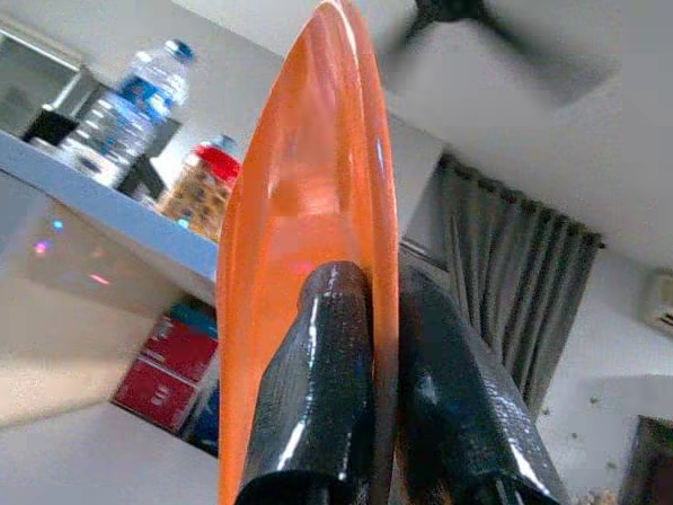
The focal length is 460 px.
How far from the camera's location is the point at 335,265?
0.265 feet

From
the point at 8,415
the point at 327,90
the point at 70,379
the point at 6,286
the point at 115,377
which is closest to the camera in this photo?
the point at 327,90

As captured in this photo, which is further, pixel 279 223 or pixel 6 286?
pixel 6 286

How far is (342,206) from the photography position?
129 mm

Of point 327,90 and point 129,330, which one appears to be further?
point 129,330

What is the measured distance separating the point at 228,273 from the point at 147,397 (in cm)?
85.2

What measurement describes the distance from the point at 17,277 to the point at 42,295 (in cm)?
6.3

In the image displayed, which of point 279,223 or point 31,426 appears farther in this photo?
point 31,426

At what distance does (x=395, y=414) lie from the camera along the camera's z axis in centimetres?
6.5

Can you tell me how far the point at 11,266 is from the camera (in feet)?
1.47

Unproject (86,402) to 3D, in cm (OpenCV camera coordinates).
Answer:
(-44.4, 26.7, 81.1)

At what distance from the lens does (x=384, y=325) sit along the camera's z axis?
0.226ft

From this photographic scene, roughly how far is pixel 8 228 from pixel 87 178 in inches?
3.54

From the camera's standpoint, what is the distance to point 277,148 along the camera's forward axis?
183mm

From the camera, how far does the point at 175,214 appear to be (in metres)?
0.62

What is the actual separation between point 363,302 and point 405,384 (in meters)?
0.01

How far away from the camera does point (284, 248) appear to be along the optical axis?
0.541 ft

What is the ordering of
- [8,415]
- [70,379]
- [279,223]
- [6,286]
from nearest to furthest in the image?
1. [279,223]
2. [6,286]
3. [8,415]
4. [70,379]

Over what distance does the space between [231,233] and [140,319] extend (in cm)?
75.0

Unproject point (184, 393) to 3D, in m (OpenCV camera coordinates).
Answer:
(-0.317, 0.295, 0.954)

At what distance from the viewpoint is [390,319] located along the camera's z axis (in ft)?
0.23

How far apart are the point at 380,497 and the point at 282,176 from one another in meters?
0.13

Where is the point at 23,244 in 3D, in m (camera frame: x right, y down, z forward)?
(-0.310, -0.008, 0.449)
